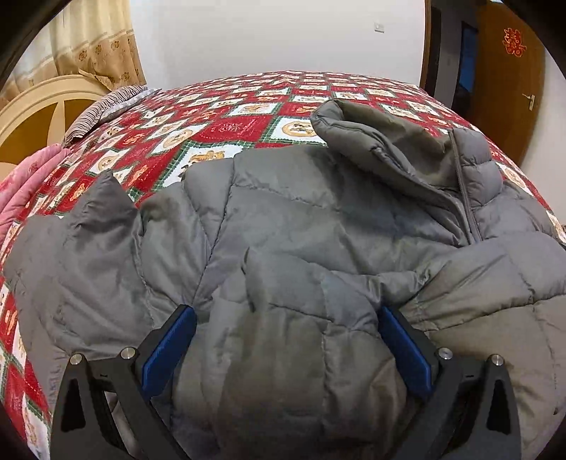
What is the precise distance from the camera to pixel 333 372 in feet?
0.223

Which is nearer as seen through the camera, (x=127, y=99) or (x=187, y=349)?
(x=187, y=349)

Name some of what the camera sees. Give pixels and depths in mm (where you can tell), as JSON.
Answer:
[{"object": "pale wooden headboard", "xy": [39, 106]}, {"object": "pink blanket", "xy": [21, 184]}, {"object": "grey quilted puffer jacket", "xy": [301, 226], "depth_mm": 110}]

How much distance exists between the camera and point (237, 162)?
0.134 m

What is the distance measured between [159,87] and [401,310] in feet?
7.185

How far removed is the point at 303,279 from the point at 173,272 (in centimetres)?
6.6

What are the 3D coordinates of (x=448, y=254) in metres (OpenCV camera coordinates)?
(0.093, 0.007, 0.098)

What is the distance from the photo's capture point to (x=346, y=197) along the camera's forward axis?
0.390ft

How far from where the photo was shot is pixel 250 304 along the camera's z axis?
0.086 m

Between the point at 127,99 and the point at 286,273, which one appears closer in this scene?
the point at 286,273

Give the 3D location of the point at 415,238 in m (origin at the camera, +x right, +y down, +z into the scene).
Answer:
(0.073, -0.002, 0.106)

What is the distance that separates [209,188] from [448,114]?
61.5 cm

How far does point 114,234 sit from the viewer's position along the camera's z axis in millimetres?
108

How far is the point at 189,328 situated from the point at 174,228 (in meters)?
0.062

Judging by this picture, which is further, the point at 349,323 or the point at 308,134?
the point at 308,134

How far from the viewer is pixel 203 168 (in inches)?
5.23

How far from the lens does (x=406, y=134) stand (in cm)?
14.2

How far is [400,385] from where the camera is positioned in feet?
0.198
